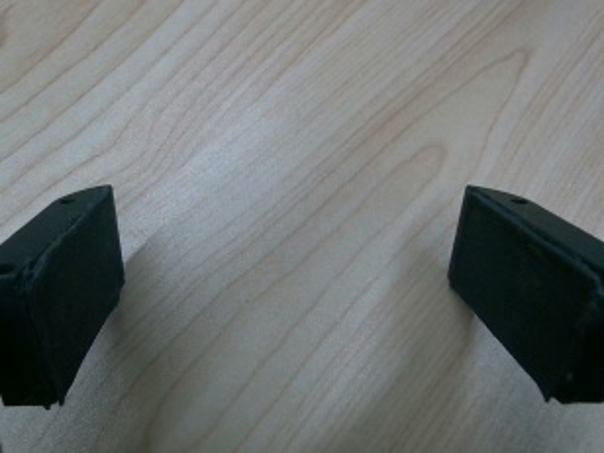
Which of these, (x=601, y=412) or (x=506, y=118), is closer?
(x=601, y=412)

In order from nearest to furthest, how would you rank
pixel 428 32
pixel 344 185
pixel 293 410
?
pixel 293 410 → pixel 344 185 → pixel 428 32

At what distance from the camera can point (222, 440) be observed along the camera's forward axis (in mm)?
91

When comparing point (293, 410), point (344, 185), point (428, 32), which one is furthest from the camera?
point (428, 32)

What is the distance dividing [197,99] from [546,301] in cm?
10.0

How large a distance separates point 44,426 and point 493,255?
0.10 metres

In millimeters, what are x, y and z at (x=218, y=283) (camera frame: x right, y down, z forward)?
(-21, 14, 104)

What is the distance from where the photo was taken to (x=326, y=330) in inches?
4.04

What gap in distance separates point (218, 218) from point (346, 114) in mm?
49

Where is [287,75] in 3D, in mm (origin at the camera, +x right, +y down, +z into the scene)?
(-5, -46, 130)

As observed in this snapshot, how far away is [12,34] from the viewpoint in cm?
12.7

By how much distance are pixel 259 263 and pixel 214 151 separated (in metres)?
0.04

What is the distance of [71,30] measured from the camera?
0.13 m

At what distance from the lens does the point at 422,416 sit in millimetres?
98

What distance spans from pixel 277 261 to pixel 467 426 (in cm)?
5.7

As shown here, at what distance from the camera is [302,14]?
0.459ft

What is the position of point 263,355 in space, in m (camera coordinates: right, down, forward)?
(-0.009, 0.030, 0.099)

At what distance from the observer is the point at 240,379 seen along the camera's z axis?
0.10m

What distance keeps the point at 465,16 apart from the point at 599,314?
0.12 metres

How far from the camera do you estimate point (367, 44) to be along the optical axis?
0.14 m

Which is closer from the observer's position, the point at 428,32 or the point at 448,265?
the point at 448,265

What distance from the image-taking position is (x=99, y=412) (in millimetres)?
90

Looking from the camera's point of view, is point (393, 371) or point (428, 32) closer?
point (393, 371)
